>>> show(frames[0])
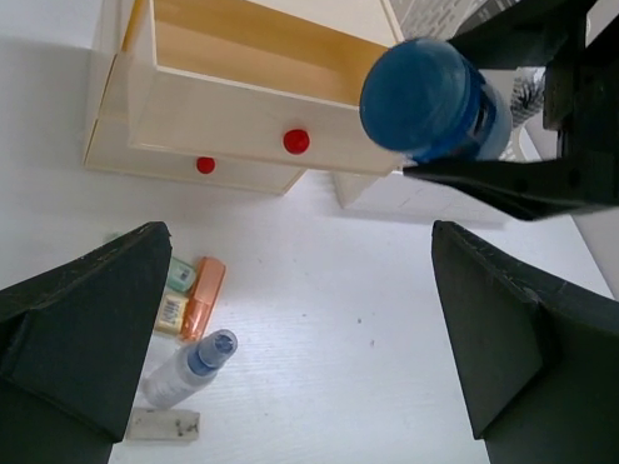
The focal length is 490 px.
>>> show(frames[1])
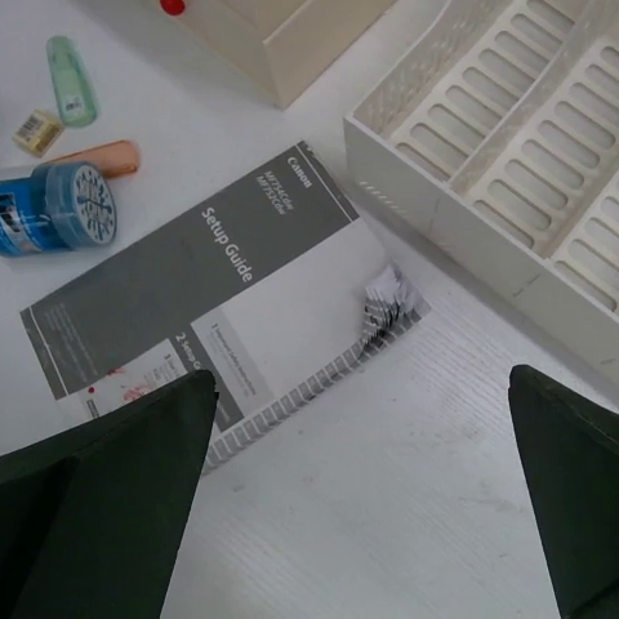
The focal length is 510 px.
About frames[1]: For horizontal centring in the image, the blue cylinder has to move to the right.
